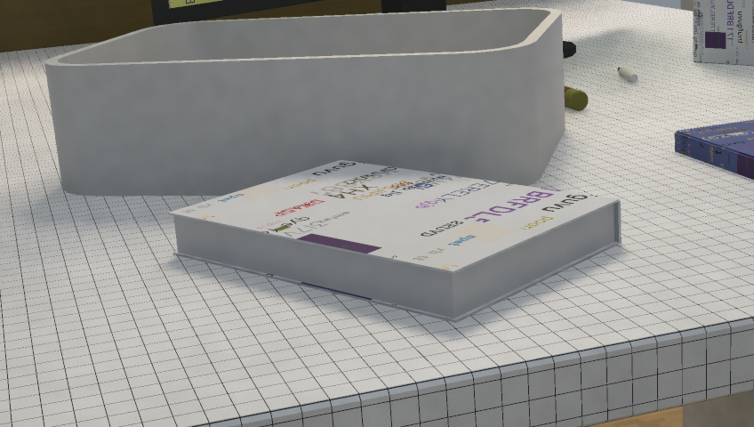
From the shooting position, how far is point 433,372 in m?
0.43

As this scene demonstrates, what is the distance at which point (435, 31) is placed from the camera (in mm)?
823

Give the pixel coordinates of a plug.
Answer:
(628,74)

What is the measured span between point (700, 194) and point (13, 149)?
474 mm

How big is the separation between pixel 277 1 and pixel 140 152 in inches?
11.23

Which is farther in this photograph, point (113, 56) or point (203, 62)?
point (113, 56)

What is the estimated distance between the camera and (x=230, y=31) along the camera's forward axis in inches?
33.81

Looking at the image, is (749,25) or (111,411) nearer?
(111,411)

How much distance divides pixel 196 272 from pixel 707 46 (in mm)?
582

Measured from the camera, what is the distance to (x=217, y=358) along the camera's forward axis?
45.3cm

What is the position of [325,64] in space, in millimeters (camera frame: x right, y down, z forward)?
(-27, -78, 651)

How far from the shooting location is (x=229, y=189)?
2.246 feet

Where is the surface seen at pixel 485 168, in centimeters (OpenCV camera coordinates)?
(5.7, -2.3, 64.7)

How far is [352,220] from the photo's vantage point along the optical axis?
0.54 m

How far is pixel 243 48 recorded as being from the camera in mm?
860

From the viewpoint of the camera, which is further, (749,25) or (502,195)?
(749,25)

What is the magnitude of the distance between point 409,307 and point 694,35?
0.59 meters

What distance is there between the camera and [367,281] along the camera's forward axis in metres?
0.50
